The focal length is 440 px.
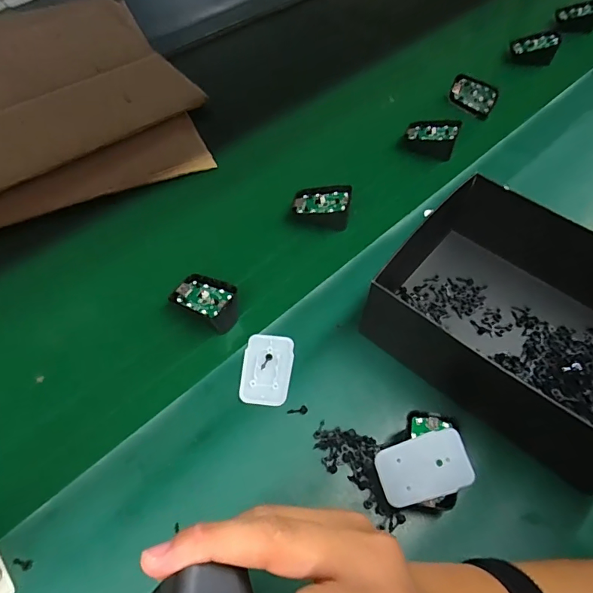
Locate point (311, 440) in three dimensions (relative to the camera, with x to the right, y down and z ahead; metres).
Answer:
(0.013, 0.122, 0.376)

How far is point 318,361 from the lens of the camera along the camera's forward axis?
41.4 cm

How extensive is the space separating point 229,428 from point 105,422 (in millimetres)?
114

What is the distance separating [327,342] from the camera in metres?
0.424

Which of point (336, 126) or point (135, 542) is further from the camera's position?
point (336, 126)

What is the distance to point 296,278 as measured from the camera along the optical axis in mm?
490

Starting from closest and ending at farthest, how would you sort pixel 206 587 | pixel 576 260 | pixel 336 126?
pixel 206 587
pixel 576 260
pixel 336 126

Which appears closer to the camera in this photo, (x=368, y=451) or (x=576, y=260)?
(x=368, y=451)

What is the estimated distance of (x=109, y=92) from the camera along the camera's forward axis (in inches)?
24.42

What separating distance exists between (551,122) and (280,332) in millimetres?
514

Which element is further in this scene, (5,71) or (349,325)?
(5,71)

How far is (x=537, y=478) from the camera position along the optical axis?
0.364 m

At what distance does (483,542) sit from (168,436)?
264mm

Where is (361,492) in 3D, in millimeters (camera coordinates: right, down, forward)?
(52, 157, 355)

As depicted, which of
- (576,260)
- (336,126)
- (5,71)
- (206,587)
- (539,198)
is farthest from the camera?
(5,71)

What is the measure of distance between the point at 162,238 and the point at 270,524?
0.385 metres

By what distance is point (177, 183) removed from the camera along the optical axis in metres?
0.552

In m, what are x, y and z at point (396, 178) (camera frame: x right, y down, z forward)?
(0.129, -0.151, 0.569)

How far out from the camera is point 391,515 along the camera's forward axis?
1.131 ft

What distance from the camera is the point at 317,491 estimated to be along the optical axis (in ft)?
1.170

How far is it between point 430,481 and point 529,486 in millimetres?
95

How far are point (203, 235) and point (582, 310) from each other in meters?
0.411

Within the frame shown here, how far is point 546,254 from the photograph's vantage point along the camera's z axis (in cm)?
45.0
